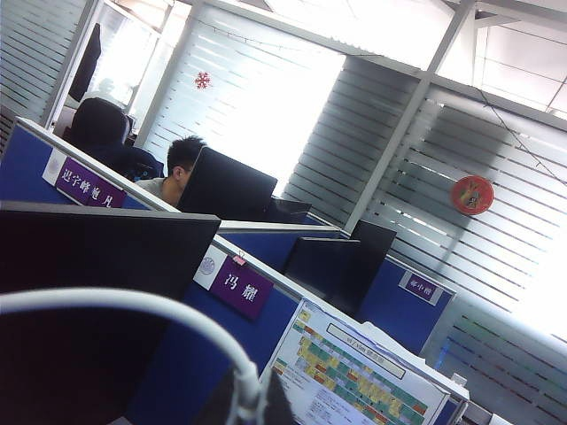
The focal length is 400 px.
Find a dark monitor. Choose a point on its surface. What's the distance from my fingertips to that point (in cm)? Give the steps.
Where the fingertips would meet: at (251, 374), depth ≈ 9.5 cm
Dark monitor: at (225, 188), depth ≈ 130.6 cm
Forward = object depth − fingertip depth = 130.6 − 9.5 = 121.1 cm
Right of the fingertips ≈ -20.4 cm
Down from the fingertips ≈ -12.1 cm
Distance = √(forward² + right² + down²) = √(121.1² + (-20.4)² + (-12.1)²) = 123.4 cm
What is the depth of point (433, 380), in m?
0.668
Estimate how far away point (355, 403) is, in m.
0.708
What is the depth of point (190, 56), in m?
2.327
